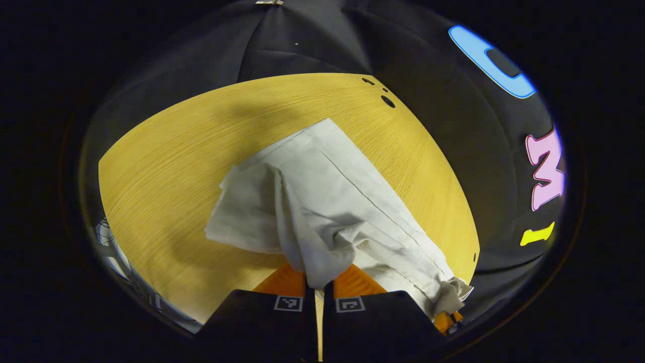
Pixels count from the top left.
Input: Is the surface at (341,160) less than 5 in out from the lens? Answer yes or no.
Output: no
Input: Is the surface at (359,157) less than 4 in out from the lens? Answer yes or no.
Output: no
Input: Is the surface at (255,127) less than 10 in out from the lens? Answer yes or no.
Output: yes
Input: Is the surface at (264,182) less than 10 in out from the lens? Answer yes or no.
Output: yes
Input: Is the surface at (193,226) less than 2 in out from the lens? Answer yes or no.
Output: no
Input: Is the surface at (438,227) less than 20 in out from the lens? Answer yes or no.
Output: yes
